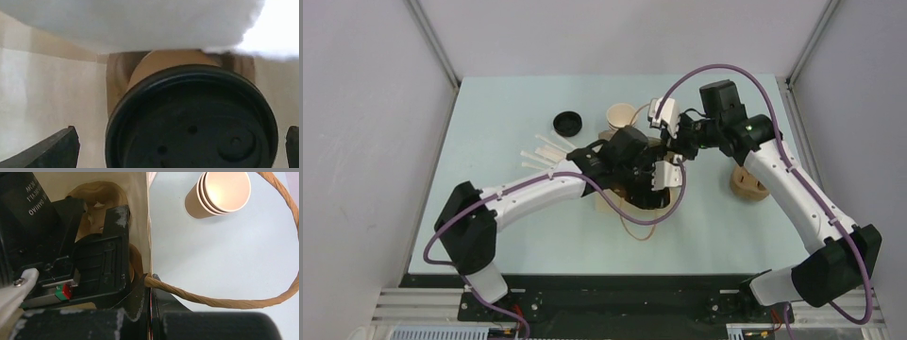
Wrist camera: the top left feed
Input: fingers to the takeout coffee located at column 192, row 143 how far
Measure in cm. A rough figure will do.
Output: 3 centimeters.
